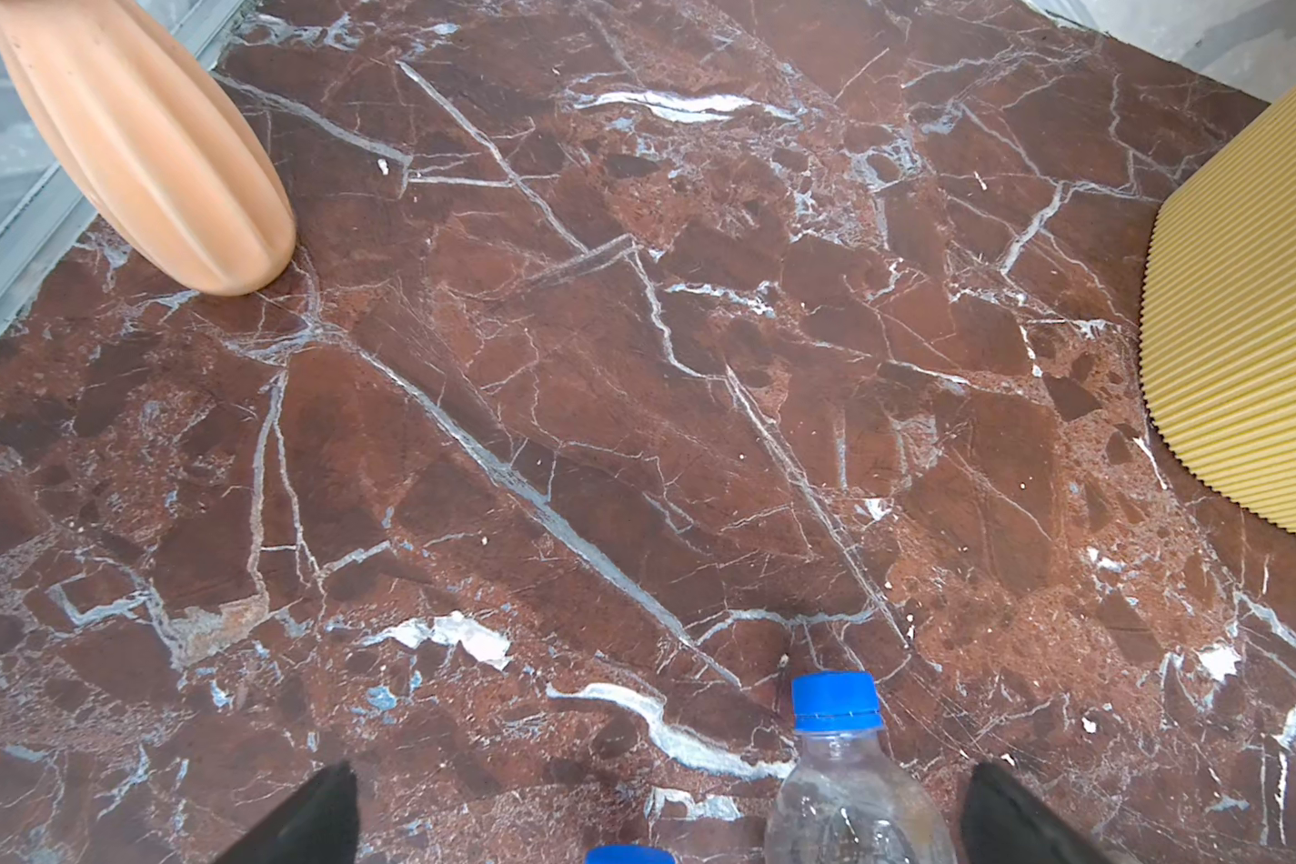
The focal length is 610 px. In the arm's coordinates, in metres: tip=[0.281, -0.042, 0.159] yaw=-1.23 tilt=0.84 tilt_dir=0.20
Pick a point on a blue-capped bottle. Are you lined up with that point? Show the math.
Blue-capped bottle: at (858, 842)
Going straight down, the gripper lands at: (589, 746)
Gap right in the image ~ 0.081 m
Gap up in the image ~ -0.023 m
Image right, in the arm's axes = (cos(yaw), sin(yaw)) = (cos(-1.23), sin(-1.23)) = (0.334, -0.942)
Image up, in the arm's axes = (-sin(yaw), cos(yaw)) = (0.942, 0.334)
Move = gap right * image right + gap up * image up = 0.081 * (0.334, -0.942) + (-0.023) * (0.942, 0.334) = (0.005, -0.084) m
Goal = tip + move = (0.281, -0.042) + (0.005, -0.084) = (0.286, -0.126) m
Length of the move = sqrt(0.005**2 + (-0.084)**2) = 0.084 m
Lined up (within 0.02 m)? 0.084 >= 0.02, so no
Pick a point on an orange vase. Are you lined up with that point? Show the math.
Orange vase: at (155, 145)
Going straight down, the gripper lands at: (589, 746)
Gap right in the image ~ -0.149 m
Gap up in the image ~ 0.172 m
Image right, in the arm's axes = (cos(yaw), sin(yaw)) = (cos(-1.23), sin(-1.23)) = (0.334, -0.942)
Image up, in the arm's axes = (-sin(yaw), cos(yaw)) = (0.942, 0.334)
Move = gap right * image right + gap up * image up = -0.149 * (0.334, -0.942) + 0.172 * (0.942, 0.334) = (0.112, 0.198) m
Goal = tip + move = (0.281, -0.042) + (0.112, 0.198) = (0.393, 0.156) m
Length of the move = sqrt(0.112**2 + 0.198**2) = 0.227 m
Lined up (within 0.02 m)? 0.227 >= 0.02, so no
